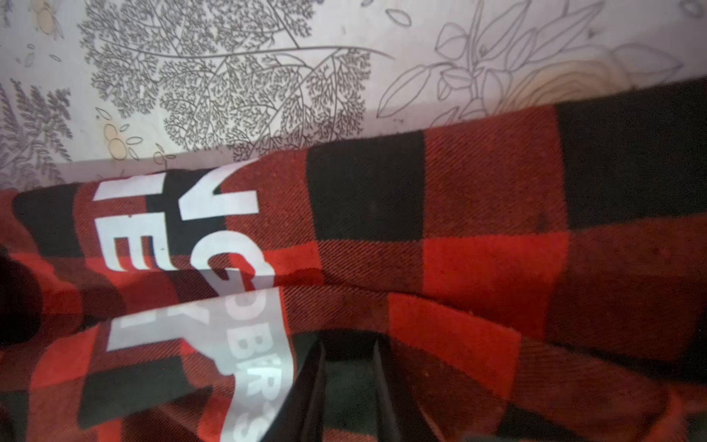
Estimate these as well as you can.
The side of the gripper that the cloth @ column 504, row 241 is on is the right.
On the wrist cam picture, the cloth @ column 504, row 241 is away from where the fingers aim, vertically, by 51 millimetres up.
